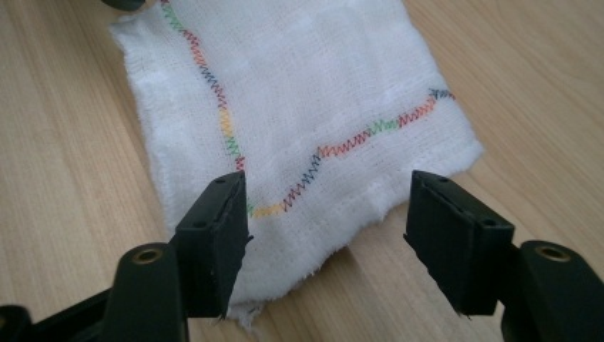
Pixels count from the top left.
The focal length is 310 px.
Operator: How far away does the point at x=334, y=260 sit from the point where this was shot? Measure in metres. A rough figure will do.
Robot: 0.13 metres
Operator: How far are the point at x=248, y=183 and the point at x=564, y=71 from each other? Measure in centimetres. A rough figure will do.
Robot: 21 centimetres
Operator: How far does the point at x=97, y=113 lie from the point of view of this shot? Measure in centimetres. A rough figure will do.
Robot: 14 centimetres
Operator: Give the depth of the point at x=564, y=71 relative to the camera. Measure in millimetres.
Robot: 190 millimetres
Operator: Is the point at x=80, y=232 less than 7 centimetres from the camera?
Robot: No
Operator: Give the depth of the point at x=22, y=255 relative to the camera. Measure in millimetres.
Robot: 113 millimetres
